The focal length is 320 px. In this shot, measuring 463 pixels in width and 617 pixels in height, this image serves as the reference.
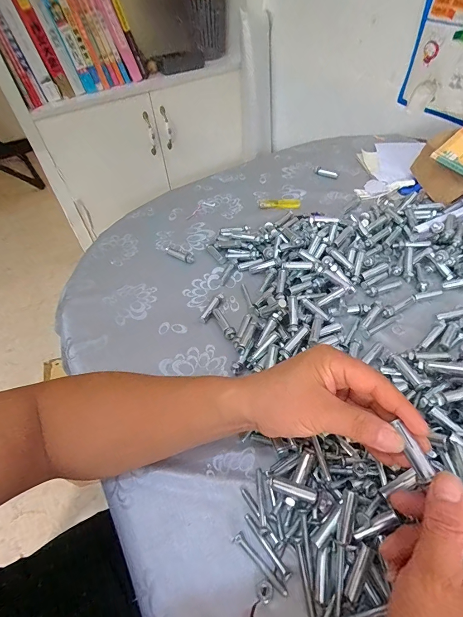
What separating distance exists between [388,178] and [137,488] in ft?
2.219

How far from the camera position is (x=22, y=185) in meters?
2.099

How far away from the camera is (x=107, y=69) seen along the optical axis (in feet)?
3.371

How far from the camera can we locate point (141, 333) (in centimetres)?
43.8

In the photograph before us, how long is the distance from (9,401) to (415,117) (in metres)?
0.977

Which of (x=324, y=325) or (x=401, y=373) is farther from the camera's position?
(x=324, y=325)

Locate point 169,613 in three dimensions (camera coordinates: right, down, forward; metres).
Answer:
(-0.050, 0.246, 0.257)

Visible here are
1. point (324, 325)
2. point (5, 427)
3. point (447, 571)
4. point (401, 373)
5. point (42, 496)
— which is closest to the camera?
point (447, 571)

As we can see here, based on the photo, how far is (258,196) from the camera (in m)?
0.633

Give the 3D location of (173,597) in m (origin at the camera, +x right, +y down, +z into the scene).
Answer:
(-0.048, 0.239, 0.263)

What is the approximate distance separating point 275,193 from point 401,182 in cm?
23.6

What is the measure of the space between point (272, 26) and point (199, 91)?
0.312m

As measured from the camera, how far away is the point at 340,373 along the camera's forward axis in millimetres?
250

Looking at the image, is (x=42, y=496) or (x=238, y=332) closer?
(x=238, y=332)

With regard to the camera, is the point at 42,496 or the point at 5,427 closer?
the point at 5,427

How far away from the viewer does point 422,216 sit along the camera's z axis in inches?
20.93

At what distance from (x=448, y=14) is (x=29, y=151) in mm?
2197

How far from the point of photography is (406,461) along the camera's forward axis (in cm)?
23.7

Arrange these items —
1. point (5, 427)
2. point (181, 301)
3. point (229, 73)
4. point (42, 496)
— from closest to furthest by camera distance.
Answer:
point (5, 427) < point (181, 301) < point (42, 496) < point (229, 73)

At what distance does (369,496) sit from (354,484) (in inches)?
0.55

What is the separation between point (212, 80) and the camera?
3.752 ft

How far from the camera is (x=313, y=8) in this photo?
3.370ft

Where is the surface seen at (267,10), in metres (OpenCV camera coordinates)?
(0.117, -0.979, 1.047)
